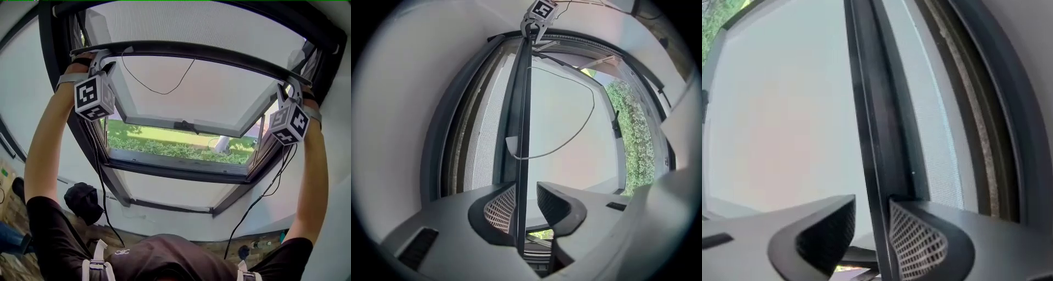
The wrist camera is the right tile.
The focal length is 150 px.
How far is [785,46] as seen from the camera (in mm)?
298

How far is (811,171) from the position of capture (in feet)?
0.837

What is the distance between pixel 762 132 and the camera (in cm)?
28.4

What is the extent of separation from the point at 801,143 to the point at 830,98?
107mm

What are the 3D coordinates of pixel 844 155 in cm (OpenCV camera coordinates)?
(-5.7, 2.6, 24.9)

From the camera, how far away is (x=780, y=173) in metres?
0.267

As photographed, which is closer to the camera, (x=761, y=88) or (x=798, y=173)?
(x=798, y=173)

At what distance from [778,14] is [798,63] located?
0.914 feet

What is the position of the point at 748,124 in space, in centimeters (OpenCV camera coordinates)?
(-33.0, -3.4, 29.4)

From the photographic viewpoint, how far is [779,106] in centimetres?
28.3

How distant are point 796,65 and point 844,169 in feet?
0.870

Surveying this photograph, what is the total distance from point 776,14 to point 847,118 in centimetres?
47.5

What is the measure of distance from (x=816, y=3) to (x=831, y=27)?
14.7 centimetres

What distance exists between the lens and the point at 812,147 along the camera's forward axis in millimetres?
260

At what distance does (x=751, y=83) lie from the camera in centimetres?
30.5

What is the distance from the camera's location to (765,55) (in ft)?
1.005

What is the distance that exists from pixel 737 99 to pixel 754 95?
0.086 m

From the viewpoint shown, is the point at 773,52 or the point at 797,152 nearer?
the point at 797,152

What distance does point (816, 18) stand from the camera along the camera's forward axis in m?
0.293

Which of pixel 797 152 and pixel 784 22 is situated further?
pixel 784 22

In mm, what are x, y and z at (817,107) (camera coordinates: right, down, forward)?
(-118, -63, 267)
